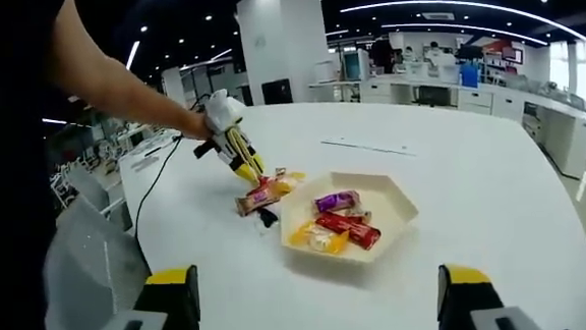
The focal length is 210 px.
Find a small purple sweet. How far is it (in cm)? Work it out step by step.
Pixel: (339, 201)
Edge pixels: (315, 205), (359, 197)
Apparent size = √((359 - 315)² + (205 - 197)²) = 45 px
Actual size ≈ 7.5 cm
Depth = focal length × actual size / apparent size = 210 × 7.5 / 45 = 35.0 cm
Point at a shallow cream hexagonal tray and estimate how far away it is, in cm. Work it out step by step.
Pixel: (394, 211)
Edge pixels: (281, 213), (410, 221)
Apparent size = √((410 - 281)² + (221 - 213)²) = 129 px
Actual size ≈ 20.3 cm
Depth = focal length × actual size / apparent size = 210 × 20.3 / 129 = 33.0 cm
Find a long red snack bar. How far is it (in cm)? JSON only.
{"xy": [364, 234], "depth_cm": 28.2}
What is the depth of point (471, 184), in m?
0.36
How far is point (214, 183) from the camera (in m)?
0.52
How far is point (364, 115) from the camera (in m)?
0.92
